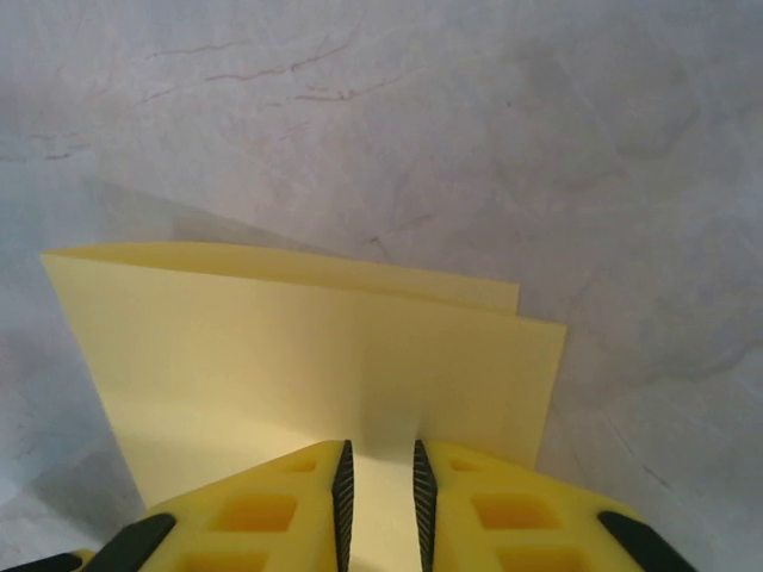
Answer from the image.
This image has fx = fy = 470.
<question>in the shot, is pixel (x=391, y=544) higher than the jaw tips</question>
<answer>No.</answer>
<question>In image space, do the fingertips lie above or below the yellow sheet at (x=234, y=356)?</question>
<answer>The fingertips appear below the yellow sheet at (x=234, y=356) in the image.</answer>
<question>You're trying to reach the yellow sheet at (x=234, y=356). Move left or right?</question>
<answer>It's left for the yellow sheet at (x=234, y=356).</answer>
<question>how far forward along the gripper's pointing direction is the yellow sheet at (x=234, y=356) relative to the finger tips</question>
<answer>Estimated 1.4 centimeters.</answer>
